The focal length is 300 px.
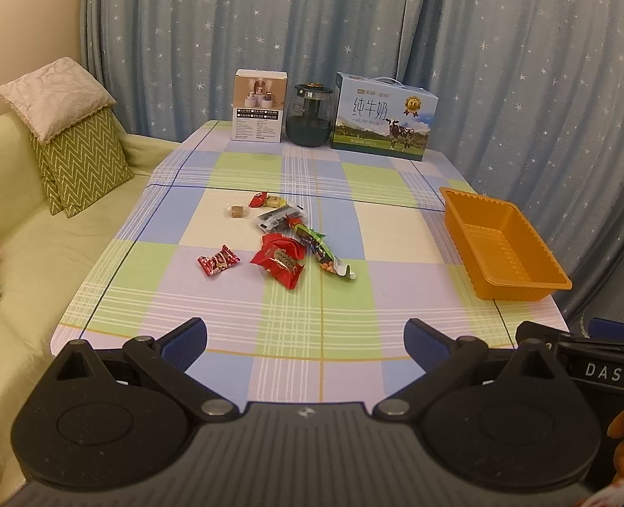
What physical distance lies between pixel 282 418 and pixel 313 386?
270 millimetres

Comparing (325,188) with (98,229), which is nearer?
(325,188)

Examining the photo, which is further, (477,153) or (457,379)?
(477,153)

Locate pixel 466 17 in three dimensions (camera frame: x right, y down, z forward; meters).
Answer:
(0.498, -0.746, 0.646)

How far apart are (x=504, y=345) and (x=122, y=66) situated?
1696mm

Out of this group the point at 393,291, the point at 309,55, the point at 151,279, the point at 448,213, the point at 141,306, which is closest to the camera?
the point at 141,306

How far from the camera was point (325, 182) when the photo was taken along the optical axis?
63.8cm

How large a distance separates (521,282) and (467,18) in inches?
33.75

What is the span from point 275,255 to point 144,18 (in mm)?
1304

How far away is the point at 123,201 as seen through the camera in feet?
3.374

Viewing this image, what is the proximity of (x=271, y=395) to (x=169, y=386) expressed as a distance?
0.830ft

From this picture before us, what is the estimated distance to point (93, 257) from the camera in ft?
2.638

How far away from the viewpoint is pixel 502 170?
0.926 meters

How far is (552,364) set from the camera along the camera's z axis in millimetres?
65

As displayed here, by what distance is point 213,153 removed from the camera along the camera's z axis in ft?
2.240

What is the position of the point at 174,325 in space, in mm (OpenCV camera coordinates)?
(-166, 88, 333)

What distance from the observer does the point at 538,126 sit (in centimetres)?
79.2

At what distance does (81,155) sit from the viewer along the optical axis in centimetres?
90.0

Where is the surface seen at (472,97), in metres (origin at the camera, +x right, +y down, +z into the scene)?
(0.544, -0.521, 0.817)

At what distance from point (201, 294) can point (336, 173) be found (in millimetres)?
429

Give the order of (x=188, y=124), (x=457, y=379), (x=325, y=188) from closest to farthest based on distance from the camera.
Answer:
(x=457, y=379) < (x=325, y=188) < (x=188, y=124)

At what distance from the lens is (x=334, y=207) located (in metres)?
0.570
